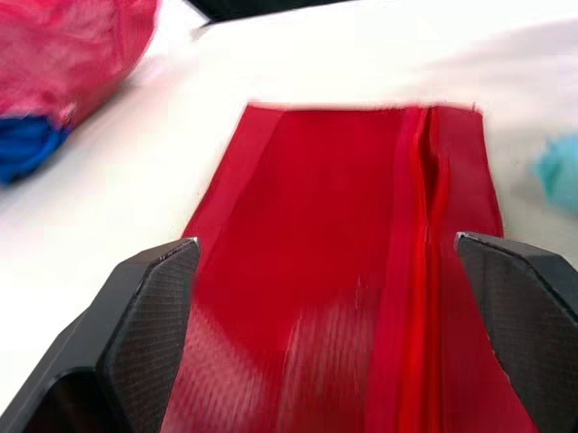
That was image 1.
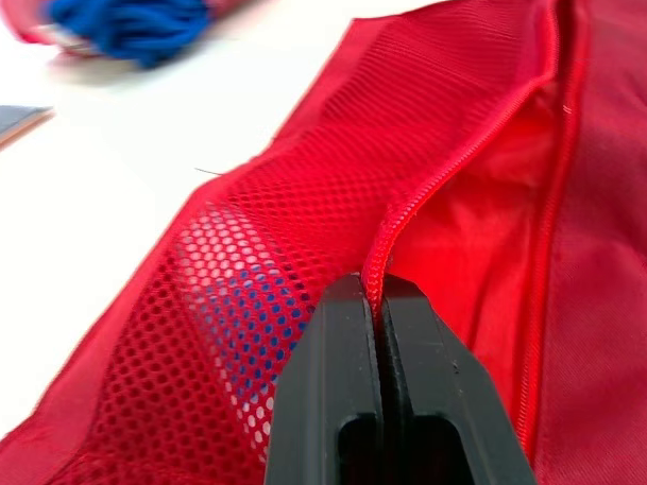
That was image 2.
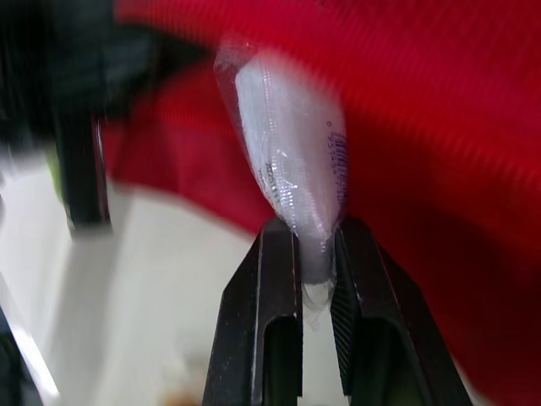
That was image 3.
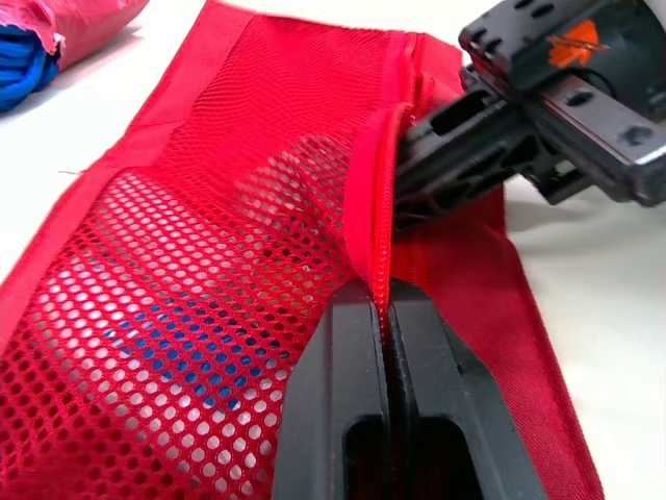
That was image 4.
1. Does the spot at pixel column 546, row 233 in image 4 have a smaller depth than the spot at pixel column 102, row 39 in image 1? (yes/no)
Yes.
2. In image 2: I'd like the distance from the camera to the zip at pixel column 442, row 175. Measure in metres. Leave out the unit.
0.114
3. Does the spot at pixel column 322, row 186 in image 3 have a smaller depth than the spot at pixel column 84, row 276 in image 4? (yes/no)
Yes.
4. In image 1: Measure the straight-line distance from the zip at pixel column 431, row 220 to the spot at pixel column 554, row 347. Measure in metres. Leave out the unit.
0.123
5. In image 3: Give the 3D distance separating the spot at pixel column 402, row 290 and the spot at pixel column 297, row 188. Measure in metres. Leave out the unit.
0.031
